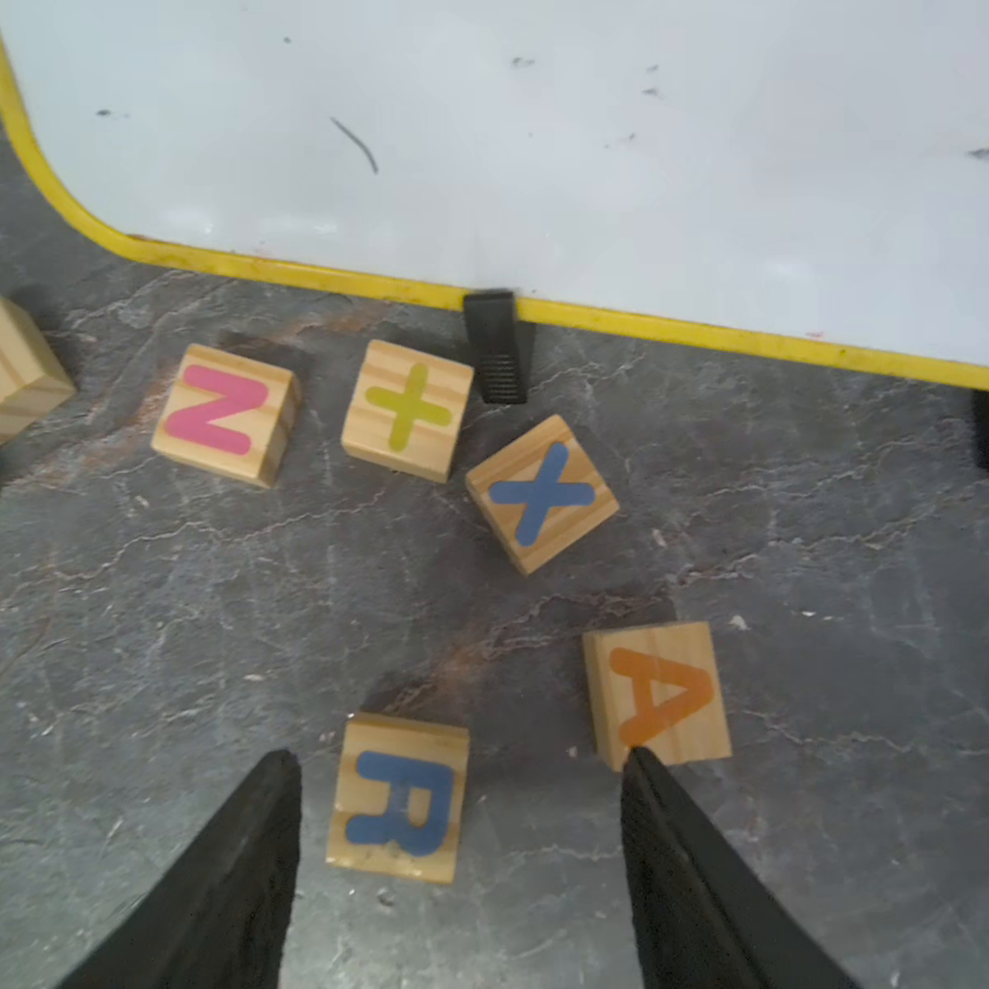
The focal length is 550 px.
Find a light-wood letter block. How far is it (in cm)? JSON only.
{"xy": [653, 664], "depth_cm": 13.7}
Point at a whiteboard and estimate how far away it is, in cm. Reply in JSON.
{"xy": [724, 162], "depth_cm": 12.0}
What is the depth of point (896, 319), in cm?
13.8
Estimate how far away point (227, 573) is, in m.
0.15
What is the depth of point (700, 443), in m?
0.16
